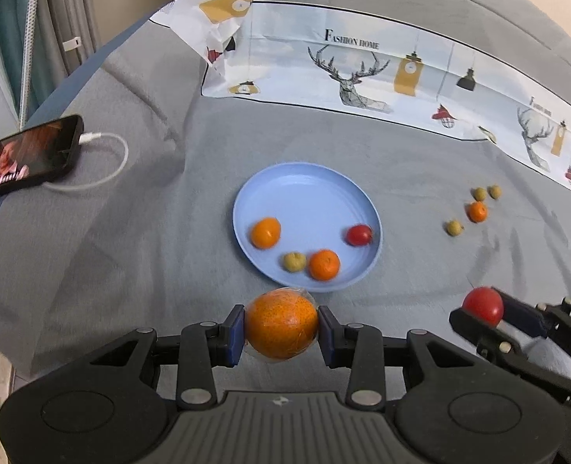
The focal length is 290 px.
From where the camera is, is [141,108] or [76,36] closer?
[141,108]

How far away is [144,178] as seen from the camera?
28.0 cm

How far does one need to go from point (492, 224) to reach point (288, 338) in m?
0.488

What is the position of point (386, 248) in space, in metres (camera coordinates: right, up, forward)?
(0.136, -0.022, 0.374)

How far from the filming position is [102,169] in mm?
213

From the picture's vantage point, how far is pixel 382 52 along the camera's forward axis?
1.733ft

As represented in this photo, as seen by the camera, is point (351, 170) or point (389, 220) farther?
point (351, 170)

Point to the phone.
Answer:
(27,156)

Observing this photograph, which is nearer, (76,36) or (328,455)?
(328,455)

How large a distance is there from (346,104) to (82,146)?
49.2cm

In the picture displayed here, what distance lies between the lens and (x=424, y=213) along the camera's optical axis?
41.9cm

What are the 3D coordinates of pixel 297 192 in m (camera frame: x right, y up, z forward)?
(0.016, 0.054, 0.392)

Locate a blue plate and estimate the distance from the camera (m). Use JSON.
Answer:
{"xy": [252, 199], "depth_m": 0.370}

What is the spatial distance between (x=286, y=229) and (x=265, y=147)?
15.7 cm

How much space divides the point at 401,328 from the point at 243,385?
19.3 cm

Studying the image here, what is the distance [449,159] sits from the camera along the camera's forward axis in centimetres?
50.2

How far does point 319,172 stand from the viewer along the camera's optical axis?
403 millimetres

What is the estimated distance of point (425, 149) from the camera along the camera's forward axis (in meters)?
0.504

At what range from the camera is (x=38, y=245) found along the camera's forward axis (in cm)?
16.2

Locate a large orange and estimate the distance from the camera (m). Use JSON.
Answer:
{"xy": [281, 322], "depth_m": 0.123}
